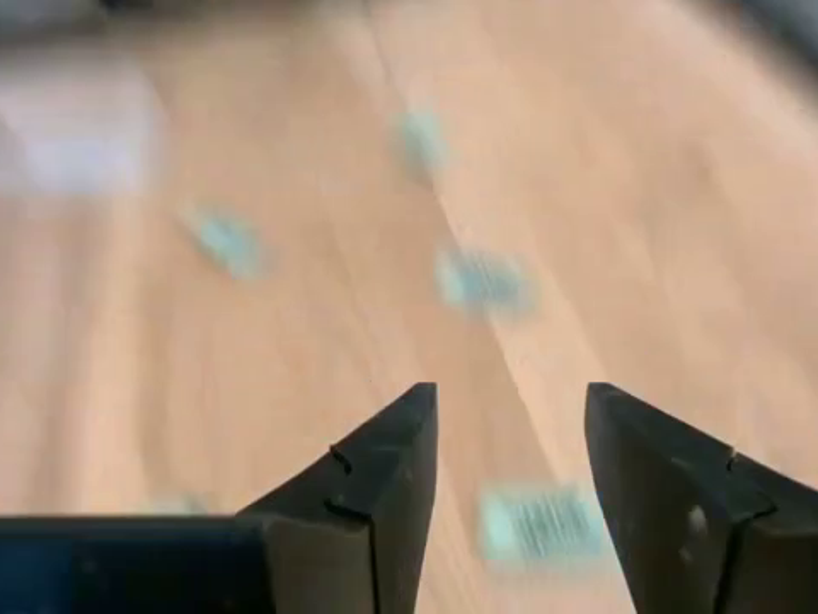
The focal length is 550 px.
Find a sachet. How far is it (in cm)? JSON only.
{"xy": [542, 522], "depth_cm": 24.1}
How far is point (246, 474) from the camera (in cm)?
26.1
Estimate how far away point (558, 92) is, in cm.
39.8
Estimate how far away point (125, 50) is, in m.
0.466
